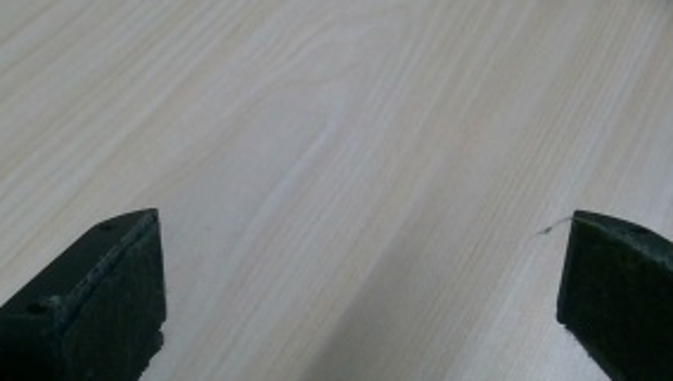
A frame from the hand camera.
the spot at column 394, row 22 distance from lens: 227 mm
distance camera to the spot at column 10, row 207: 181 mm
the spot at column 93, row 55 distance from viewpoint: 213 mm
distance from camera to the spot at column 460, row 344: 167 mm
the spot at column 138, row 199 z distance from camera: 184 mm
camera depth of the spot at column 181, row 143: 196 mm
